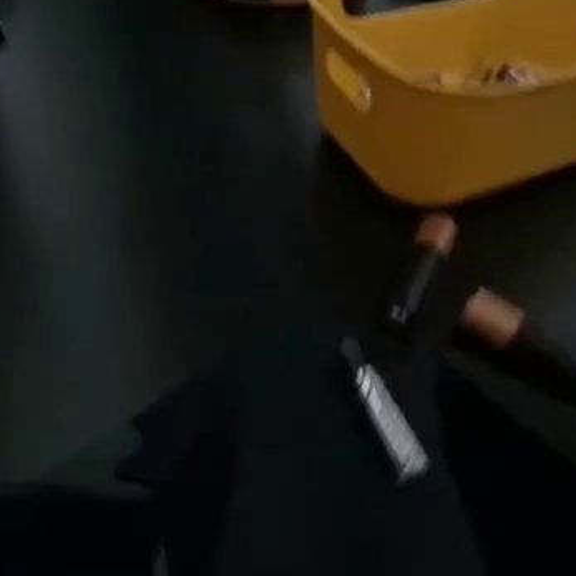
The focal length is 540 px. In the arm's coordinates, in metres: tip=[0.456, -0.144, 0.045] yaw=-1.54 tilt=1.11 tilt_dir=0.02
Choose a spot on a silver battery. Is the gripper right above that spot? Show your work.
Silver battery: at (385, 417)
Spot straight below the gripper: (319, 478)
Offset right in the image ≈ 0.019 m
Offset up in the image ≈ 0.014 m
Image right, in the arm's axes = (cos(yaw), sin(yaw)) = (cos(-1.54), sin(-1.54)) = (0.031, -1.000)
Image up, in the arm's axes = (-sin(yaw), cos(yaw)) = (1.000, 0.031)
Move = offset right · image right + offset up · image up = 0.019 · (0.031, -1.000) + 0.014 · (1.000, 0.031) = (0.015, -0.019) m
Target = tip + move = (0.456, -0.144) + (0.015, -0.019) = (0.471, -0.163) m
Length of the move = √(0.015² + (-0.019)²) = 0.024 m
Lined up (within 0.02 m)? 0.024 ≥ 0.02, so no
